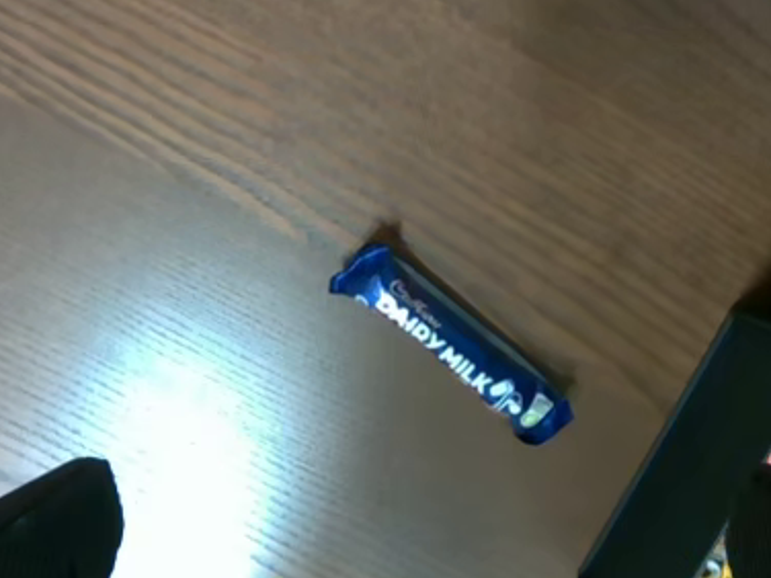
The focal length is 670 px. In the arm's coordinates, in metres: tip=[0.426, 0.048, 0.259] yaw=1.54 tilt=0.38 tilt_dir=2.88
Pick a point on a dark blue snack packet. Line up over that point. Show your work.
Dark blue snack packet: pixel (380, 279)
Going straight down, the gripper lands at: (373, 287)
Offset right in the image ≈ 0.004 m
Offset up in the image ≈ 0.004 m
Image right, in the arm's axes = (cos(yaw), sin(yaw)) = (cos(1.54), sin(1.54)) = (0.031, 1.000)
Image up, in the arm's axes = (-sin(yaw), cos(yaw)) = (-1.000, 0.031)
Move = offset right × image right + offset up × image up = 0.004 × (0.031, 1.000) + 0.004 × (-1.000, 0.031) = (-0.004, 0.004) m
Goal = tip + move = (0.426, 0.048) + (-0.004, 0.004) = (0.422, 0.052) m
Distance to move = √((-0.004)² + 0.004²) = 0.006 m
Lined up before moving (within 0.02 m)? 0.006 < 0.02, so yes
